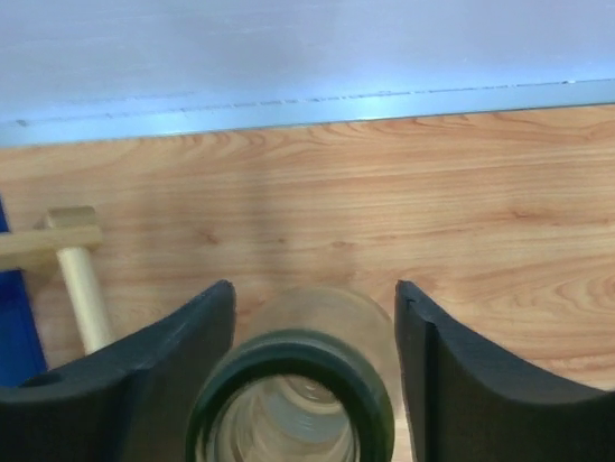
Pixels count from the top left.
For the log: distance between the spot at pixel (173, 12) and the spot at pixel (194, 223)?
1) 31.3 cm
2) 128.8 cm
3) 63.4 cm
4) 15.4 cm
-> 4) 15.4 cm
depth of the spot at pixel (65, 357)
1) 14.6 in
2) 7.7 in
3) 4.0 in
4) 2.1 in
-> 1) 14.6 in
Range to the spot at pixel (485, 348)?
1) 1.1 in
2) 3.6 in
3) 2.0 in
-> 2) 3.6 in
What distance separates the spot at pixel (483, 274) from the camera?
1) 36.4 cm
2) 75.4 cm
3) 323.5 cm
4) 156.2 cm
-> 1) 36.4 cm
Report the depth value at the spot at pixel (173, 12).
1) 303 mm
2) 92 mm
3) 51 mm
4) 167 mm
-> 1) 303 mm
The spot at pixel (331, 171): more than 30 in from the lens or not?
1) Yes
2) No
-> 2) No
